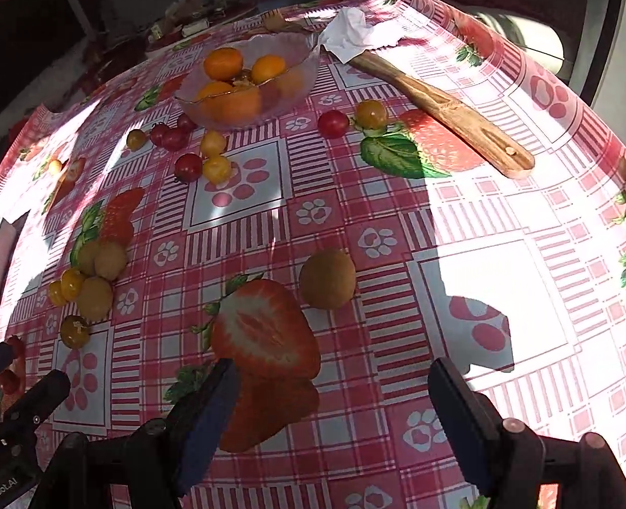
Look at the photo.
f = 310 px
[INFO] larger camera distance the wooden utensil @ [448, 108] or the spot at [553, 322]: wooden utensil @ [448, 108]
[INFO] est. distance the spot at [420, 33] to the wooden utensil @ [448, 108] (mm): 179
[INFO] distant one of the spot at [287, 429], the spot at [420, 33]: spot at [420, 33]
[INFO] depth to the spot at [325, 210] (mm): 173
[INFO] the spot at [454, 87] z-depth (mm): 219
[INFO] nearer to lens (the spot at [368, 162] / the spot at [580, 421]): spot at [580, 421]
[INFO] straight-line distance the spot at [368, 162] to the spot at [553, 322] (mm): 140
